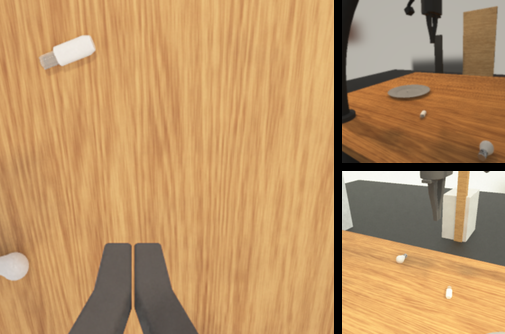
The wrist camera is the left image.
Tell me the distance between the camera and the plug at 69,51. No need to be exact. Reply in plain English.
I'd estimate 13 inches.
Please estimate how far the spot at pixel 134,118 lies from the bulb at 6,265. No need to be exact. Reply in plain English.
approx 8 inches
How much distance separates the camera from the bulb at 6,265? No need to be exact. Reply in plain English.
Looks like 17 inches.
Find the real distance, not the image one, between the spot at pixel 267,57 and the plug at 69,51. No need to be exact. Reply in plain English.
Around 7 inches.
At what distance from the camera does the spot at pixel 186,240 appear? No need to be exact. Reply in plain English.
Depth: 18 inches.
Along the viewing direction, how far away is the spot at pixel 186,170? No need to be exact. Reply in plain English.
16 inches or so.
